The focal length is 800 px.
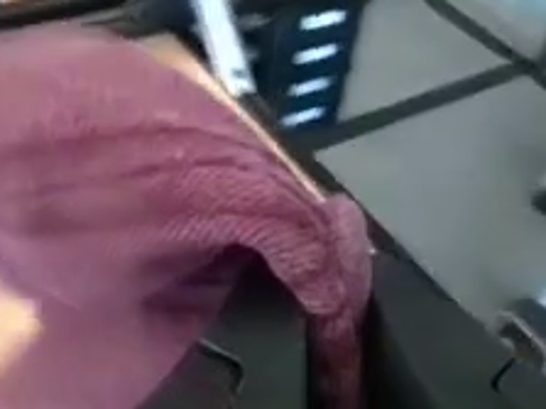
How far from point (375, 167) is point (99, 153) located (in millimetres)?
2031

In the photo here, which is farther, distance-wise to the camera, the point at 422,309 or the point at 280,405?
the point at 422,309

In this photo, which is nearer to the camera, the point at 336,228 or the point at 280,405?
the point at 280,405

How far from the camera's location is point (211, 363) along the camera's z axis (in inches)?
2.90

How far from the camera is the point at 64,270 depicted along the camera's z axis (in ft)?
0.356

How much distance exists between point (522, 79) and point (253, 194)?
2.572 m

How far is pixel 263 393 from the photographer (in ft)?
0.225

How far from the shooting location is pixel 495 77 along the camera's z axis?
2502 millimetres

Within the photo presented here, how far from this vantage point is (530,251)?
76.93 inches

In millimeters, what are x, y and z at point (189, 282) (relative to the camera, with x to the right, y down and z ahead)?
(-11, 10, 106)

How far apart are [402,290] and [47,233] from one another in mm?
48

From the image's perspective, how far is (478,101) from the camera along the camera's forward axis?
7.836ft

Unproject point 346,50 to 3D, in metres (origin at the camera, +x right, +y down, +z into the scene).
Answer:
(0.085, -0.180, 0.916)

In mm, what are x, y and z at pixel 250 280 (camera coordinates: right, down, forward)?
(-3, 9, 95)

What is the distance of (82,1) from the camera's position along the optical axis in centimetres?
73.8

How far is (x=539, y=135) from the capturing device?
2.302 meters

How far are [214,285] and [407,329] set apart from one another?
3.2cm

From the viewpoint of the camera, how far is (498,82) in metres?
2.480

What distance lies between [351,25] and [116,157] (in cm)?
82.4
